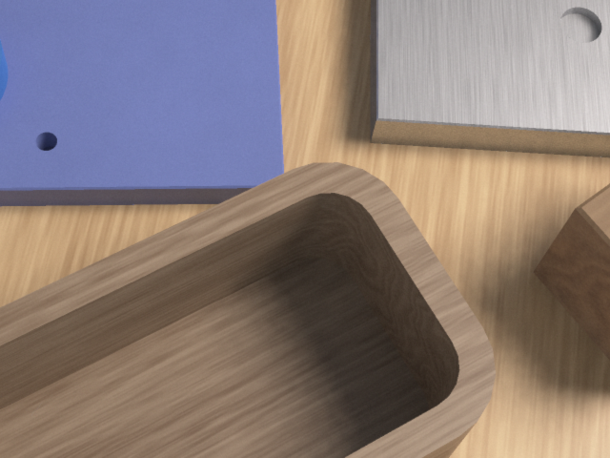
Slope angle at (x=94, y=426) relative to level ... 0 deg
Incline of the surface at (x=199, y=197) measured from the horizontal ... 90 deg
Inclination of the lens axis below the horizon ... 65 deg
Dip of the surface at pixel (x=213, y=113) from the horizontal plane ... 0 deg
